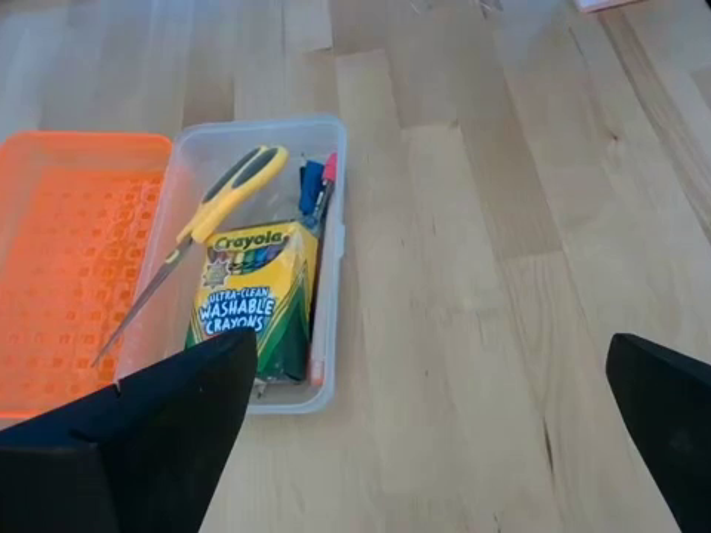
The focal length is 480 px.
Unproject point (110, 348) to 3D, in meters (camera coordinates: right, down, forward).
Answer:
(-0.168, 0.057, 0.340)

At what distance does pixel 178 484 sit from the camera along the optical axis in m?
0.078

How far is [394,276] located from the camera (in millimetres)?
331

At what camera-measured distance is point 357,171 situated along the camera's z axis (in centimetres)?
37.8

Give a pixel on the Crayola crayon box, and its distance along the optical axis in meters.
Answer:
(249, 290), 0.298 meters

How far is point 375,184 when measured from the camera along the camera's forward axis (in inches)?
14.51

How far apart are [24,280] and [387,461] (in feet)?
0.981

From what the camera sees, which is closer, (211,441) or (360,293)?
(211,441)

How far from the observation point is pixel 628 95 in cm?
36.4

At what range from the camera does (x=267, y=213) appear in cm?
37.5

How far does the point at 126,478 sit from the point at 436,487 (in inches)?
9.31

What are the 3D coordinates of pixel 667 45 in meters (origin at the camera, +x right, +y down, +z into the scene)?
(0.260, -0.185, 0.381)

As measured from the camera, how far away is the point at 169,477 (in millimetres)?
76

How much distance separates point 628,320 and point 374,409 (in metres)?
0.169

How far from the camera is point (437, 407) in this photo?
11.28 inches

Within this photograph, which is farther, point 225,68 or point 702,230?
point 225,68

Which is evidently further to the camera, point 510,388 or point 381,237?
point 381,237

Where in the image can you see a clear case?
(331, 265)

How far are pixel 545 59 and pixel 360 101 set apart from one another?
161 mm
